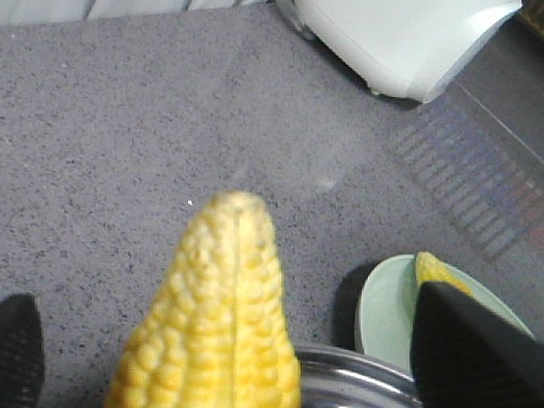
Straight-line distance, pixel (188, 161) to pixel (243, 204)?
[A] 55.7 centimeters
[B] 33.8 centimeters

[B] 33.8 centimeters

What depth does the camera see pixel (357, 347) at?
[A] 23.7 centimeters
[B] 37.4 centimeters
[C] 15.1 centimeters

[B] 37.4 centimeters

Quick one: depth of pixel (232, 85)?
[A] 54.7 centimeters
[B] 115.1 centimeters

[A] 54.7 centimeters

At what distance from the camera does pixel (110, 285) appear?
[A] 33.7 centimeters
[B] 51.9 centimeters

[A] 33.7 centimeters

Does the camera see pixel (72, 89) at a greater distance than pixel (243, 204)?
[A] No
[B] Yes

[B] Yes

Need depth of pixel (319, 218) from the camera.
[A] 398.8 centimeters
[B] 197.2 centimeters
[C] 97.5 centimeters
[D] 48.2 centimeters

[D] 48.2 centimeters

please estimate depth for pixel (188, 161)
[A] 44.4 centimeters
[B] 97.0 centimeters

[A] 44.4 centimeters

Based on this photo, what's the distance between pixel (110, 285) and pixel (72, 89)?
[A] 16.9 centimeters
[B] 47.2 centimeters
[C] 78.8 centimeters
[D] 28.2 centimeters

[A] 16.9 centimeters

